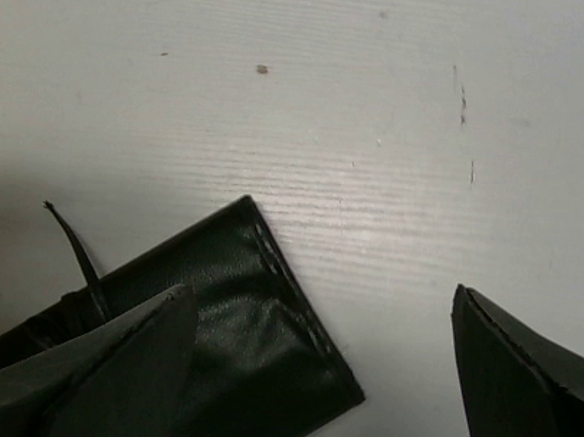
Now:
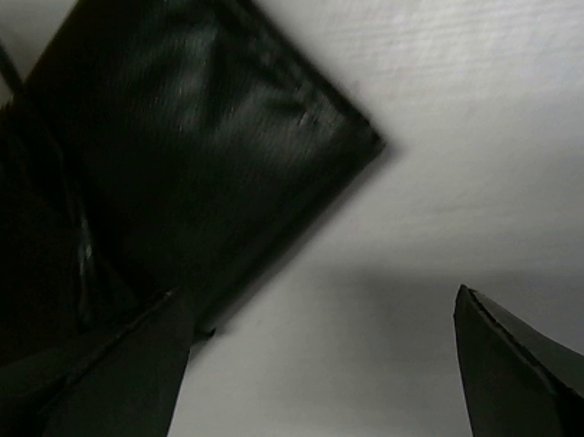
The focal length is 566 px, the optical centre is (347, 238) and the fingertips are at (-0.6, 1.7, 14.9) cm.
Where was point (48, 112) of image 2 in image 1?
[116, 309]
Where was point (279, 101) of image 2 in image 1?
[306, 352]
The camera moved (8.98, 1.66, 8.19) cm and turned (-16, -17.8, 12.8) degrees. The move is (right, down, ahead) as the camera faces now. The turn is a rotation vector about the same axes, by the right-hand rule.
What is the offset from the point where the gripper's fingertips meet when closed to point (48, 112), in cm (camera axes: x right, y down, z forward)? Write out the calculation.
In image 1: (116, 309)
Lens distortion: small
With the camera's turn undone = (116, 309) rotated by (16, 17.8, -12.8) degrees = (306, 178)
Shift in x = 306 - 48 = 258 px
Pixels from centre = 306 - 347 = -41 px
Depth = (focal length * move right - pixels from centre * move ahead) / shift = (566 * 8.98 - (-41) * 8.19) / 258 = (5082.68 - (-335.79)) / 258 = 5418.47 / 258 = 21.0 cm
Right of the camera = (x - centre x) * depth / focal length = (48 - 347) * 21.0 / 566 = -11.1 cm
Down from the camera = (y - centre y) * depth / focal length = (112 - 238) * 21.0 / 566 = -4.7 cm
From the fingertips = (right, down, depth) - fingertips = (-11.1, -4.7, 21.0) - (-0.6, 1.7, 14.9) = (-10.5, -6.4, 6.1) cm
Between the fingers? no
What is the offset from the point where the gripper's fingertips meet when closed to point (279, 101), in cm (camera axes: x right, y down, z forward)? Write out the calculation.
In image 1: (306, 352)
Lens distortion: small
With the camera's turn undone = (306, 352) rotated by (16, 17.8, -12.8) degrees = (492, 180)
Shift in x = 492 - 279 = 213 px
Pixels from centre = 492 - 347 = 145 px
Depth = (focal length * move right - pixels from centre * move ahead) / shift = (566 * 8.98 - 145 * 8.19) / 213 = (5082.68 - 1187.55) / 213 = 3895.13 / 213 = 18.3 cm
Right of the camera = (x - centre x) * depth / focal length = (279 - 347) * 18.3 / 566 = -2.2 cm
Down from the camera = (y - centre y) * depth / focal length = (101 - 238) * 18.3 / 566 = -4.4 cm
From the fingertips = (right, down, depth) - fingertips = (-2.2, -4.4, 18.3) - (-0.6, 1.7, 14.9) = (-1.6, -6.1, 3.4) cm
Between the fingers? no
